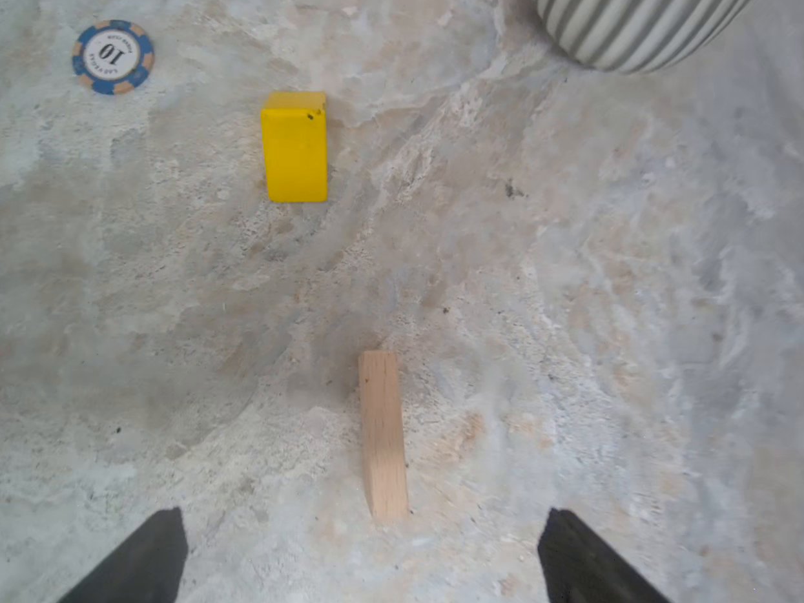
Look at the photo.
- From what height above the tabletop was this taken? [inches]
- 8.2 inches.
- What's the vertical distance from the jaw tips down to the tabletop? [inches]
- 4.1 inches.
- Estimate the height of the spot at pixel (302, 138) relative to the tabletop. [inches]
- 0.9 inches.
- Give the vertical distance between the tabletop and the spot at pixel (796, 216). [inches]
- 0.0 inches.
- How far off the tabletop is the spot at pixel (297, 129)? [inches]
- 1.0 inches.
